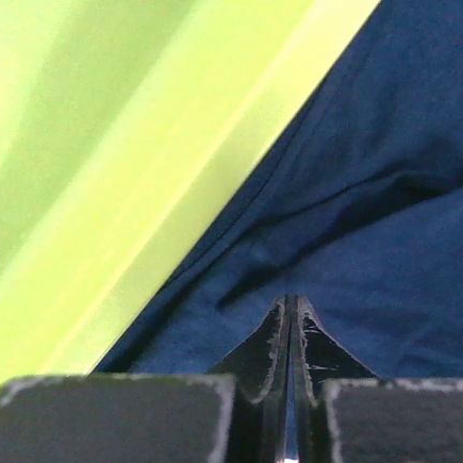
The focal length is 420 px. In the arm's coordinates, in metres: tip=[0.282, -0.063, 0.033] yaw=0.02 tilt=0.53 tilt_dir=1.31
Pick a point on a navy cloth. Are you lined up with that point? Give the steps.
Navy cloth: pixel (442, 197)
Spot straight below the gripper: (277, 274)
Gap right in the picture ~ 0.068 m
Gap up in the picture ~ 0.031 m
Picture right, in the arm's axes = (cos(yaw), sin(yaw)) = (cos(0.02), sin(0.02)) = (1.000, 0.020)
Picture up, in the arm's axes = (-sin(yaw), cos(yaw)) = (-0.020, 1.000)
Move = gap right * picture right + gap up * picture up = 0.068 * (1.000, 0.020) + 0.031 * (-0.020, 1.000) = (0.067, 0.032) m
Target = tip + move = (0.282, -0.063) + (0.067, 0.032) = (0.349, -0.031) m
Length of the move = sqrt(0.067**2 + 0.032**2) = 0.074 m
Lined up (within 0.02 m)? 0.074 >= 0.02, so no
